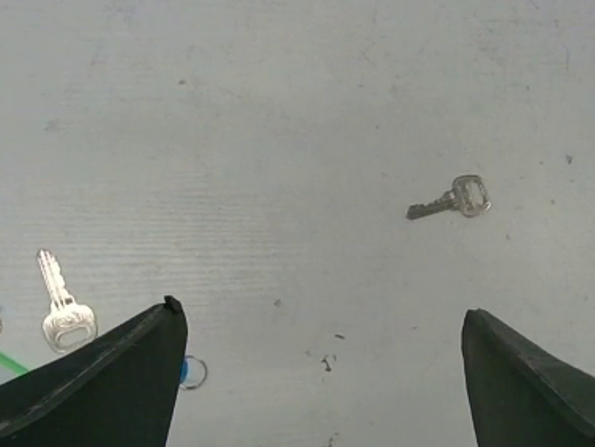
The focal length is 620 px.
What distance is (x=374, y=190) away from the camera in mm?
357

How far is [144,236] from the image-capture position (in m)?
0.333

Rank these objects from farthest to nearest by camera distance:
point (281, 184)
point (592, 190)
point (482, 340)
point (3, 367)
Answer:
point (592, 190) > point (281, 184) > point (3, 367) > point (482, 340)

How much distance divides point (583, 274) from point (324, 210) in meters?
0.164

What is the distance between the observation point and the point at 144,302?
1.069ft

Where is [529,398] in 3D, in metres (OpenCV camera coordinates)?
(0.035, 0.027, 0.091)

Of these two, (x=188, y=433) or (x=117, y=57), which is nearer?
(x=188, y=433)

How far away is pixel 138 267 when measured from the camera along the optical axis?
329 mm

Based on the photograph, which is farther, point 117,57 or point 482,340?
point 117,57

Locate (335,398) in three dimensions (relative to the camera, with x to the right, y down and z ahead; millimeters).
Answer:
(21, 94, 330)

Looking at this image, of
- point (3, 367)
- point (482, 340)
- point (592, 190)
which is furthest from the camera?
point (592, 190)

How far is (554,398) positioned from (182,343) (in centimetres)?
9.4

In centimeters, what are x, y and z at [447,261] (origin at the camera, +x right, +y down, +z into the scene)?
(8.7, 2.2, 35.5)

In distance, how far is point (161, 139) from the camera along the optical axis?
34.5cm

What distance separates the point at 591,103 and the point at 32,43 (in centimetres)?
33.6

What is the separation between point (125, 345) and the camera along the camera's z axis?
4.59 inches

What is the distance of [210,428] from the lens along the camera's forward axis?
0.317 meters

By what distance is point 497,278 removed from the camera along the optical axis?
14.07 inches

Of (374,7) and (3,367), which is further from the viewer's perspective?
(374,7)

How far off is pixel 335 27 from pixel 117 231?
0.174m

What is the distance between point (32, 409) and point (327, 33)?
0.323m

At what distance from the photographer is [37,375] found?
0.102 metres

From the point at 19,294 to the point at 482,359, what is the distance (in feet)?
0.859
